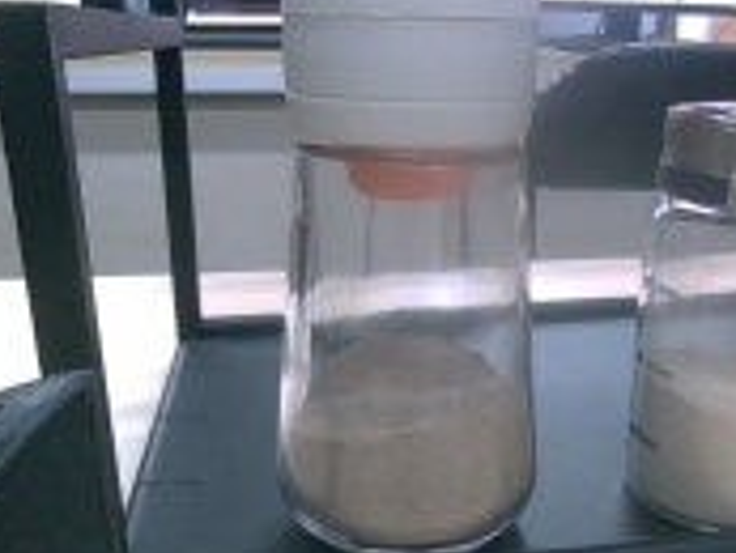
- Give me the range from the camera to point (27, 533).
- 3.1 inches.
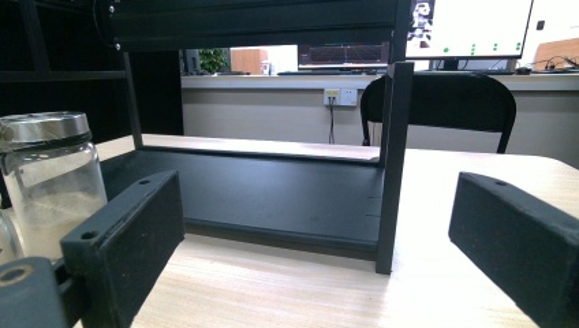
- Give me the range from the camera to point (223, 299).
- 8.7 inches.
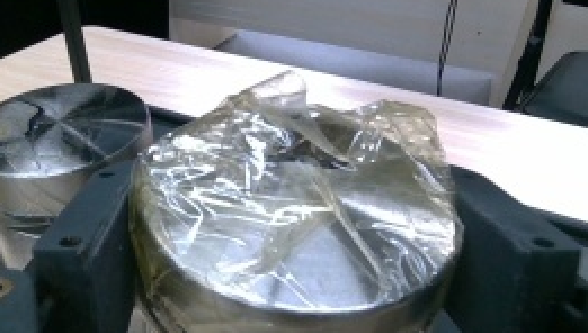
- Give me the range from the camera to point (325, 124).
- 3.9 inches.
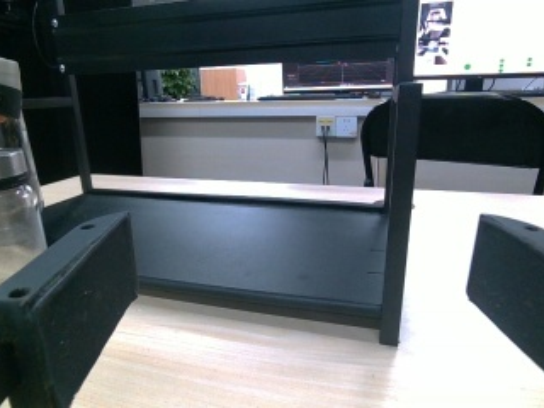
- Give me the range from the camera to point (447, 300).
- 11.8 inches.
